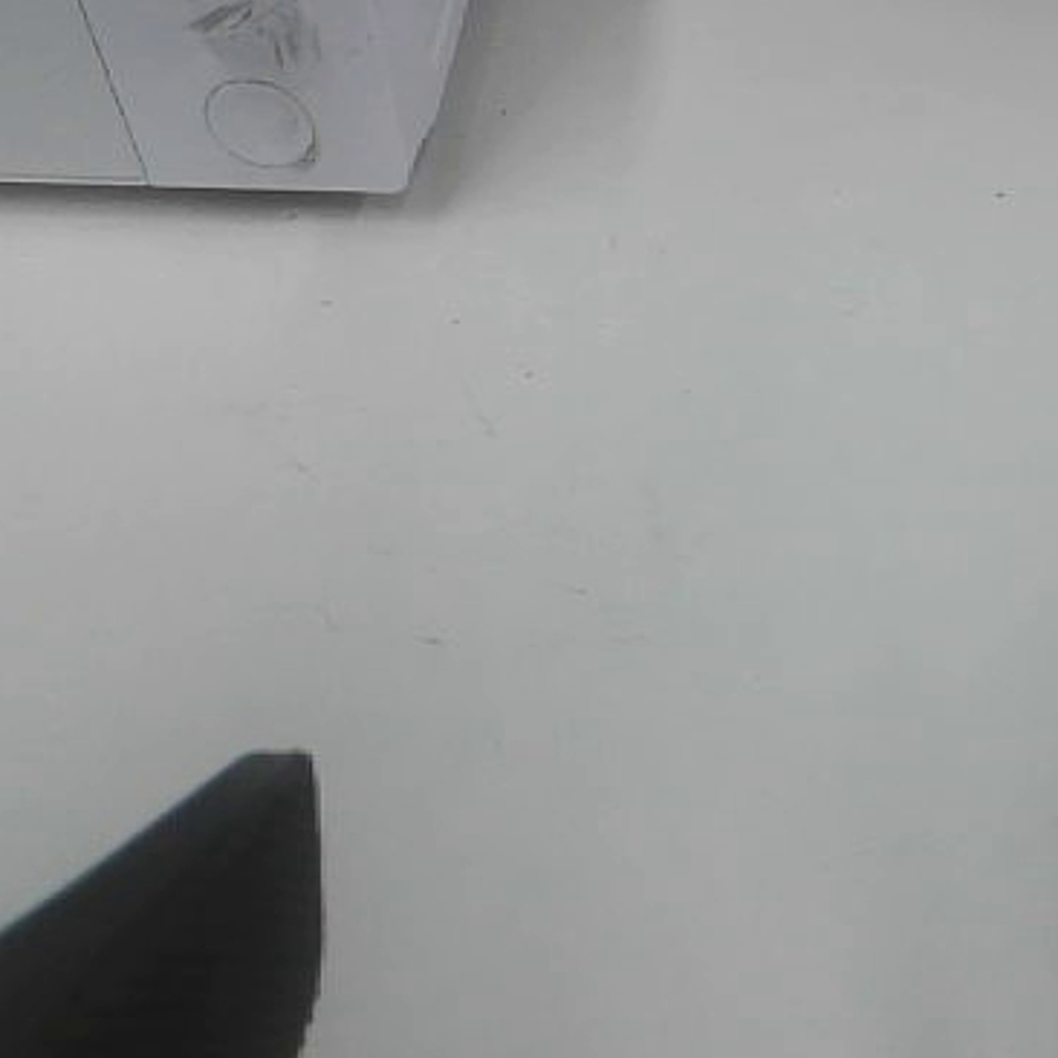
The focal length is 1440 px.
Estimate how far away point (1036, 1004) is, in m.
0.35
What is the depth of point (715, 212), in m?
0.54
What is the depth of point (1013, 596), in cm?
42.8
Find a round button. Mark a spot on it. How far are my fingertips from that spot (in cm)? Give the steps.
Where the fingertips would meet: pixel (738, 850), depth ≈ 12.0 cm
Round button: pixel (258, 119), depth ≈ 49.8 cm
Forward = object depth - fingertip depth = 49.8 - 12.0 = 37.8 cm
Right of the fingertips ≈ -16.4 cm
Down from the fingertips ≈ -15.3 cm
Total distance = √(forward² + right² + down²) = √(37.8² + (-16.4)² + (-15.3)²) = 44.0 cm
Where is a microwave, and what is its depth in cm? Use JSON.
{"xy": [200, 13], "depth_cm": 44.8}
